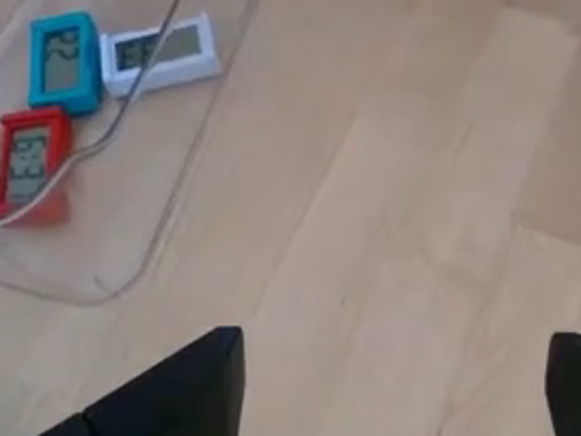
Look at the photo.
<question>ok so pixel [566, 240] and pixel [523, 1], which one is further away from the camera in this shot</question>
<answer>pixel [523, 1]</answer>
<question>Pixel [22, 279] and pixel [566, 240]: distance?</question>
<answer>10.7in</answer>
<question>So how far away from us is pixel [22, 279] in this picture?</question>
<answer>14.2in</answer>
<question>What's the distance to pixel [493, 247] from the camera position?</question>
<answer>13.0in</answer>
<question>How far back from the lens is pixel [9, 273]?</question>
<answer>14.3in</answer>
